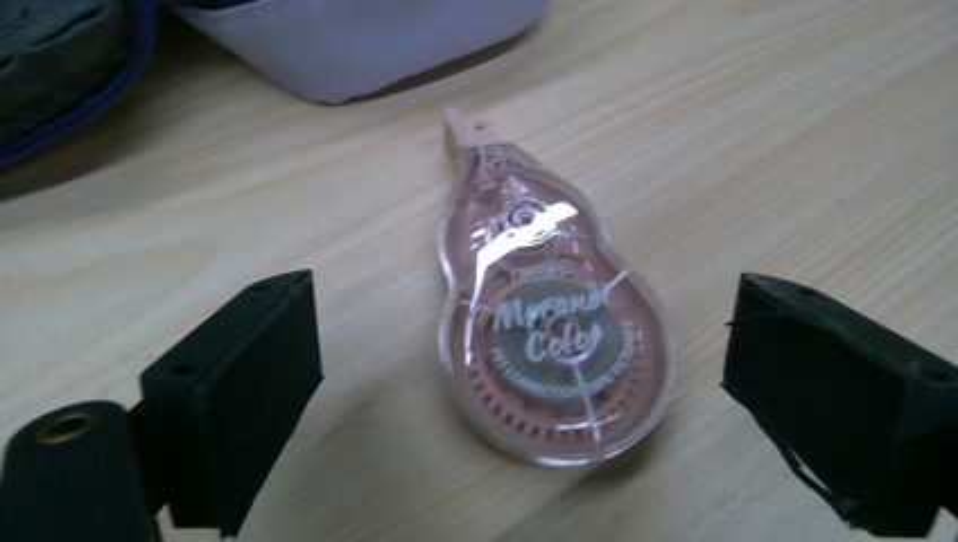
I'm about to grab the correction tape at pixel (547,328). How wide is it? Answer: 48 mm
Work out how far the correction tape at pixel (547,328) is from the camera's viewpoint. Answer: 110 mm
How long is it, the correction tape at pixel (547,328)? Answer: 69 mm
